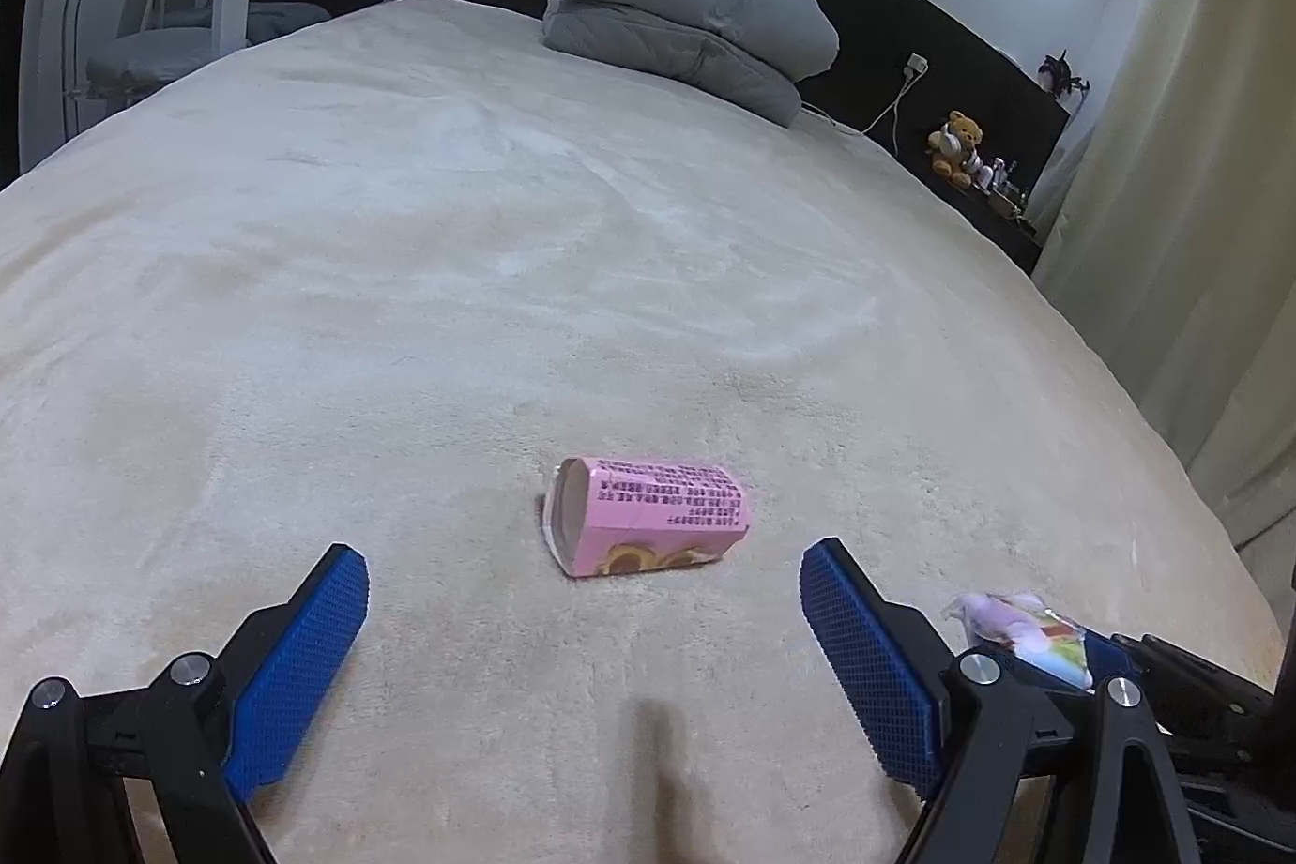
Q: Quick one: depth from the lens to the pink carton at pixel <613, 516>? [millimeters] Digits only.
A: 168
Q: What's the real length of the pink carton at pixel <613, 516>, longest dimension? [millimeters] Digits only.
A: 69
